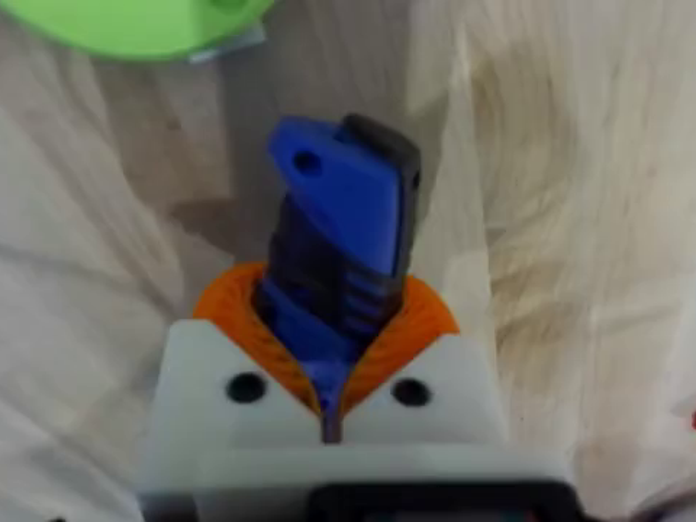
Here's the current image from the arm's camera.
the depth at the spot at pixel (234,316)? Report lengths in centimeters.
That's 16.3 centimeters.
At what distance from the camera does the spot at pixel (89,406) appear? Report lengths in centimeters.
That's 24.9 centimeters.
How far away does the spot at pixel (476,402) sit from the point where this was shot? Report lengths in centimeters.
That's 12.5 centimeters.
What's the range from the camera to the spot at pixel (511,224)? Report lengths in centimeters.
Roughly 21.5 centimeters from the viewpoint.
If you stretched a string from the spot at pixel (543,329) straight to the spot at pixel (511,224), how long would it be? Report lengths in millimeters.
The distance is about 76 millimeters.
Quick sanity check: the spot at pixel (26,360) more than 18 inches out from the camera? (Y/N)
N.
